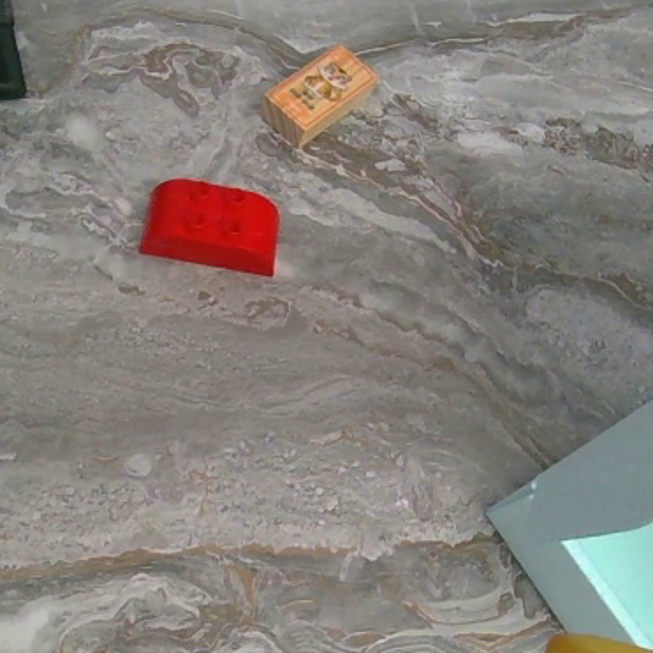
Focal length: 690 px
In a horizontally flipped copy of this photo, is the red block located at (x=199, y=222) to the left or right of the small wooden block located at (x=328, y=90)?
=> Right
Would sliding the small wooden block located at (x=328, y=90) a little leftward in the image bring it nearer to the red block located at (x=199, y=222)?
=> Yes
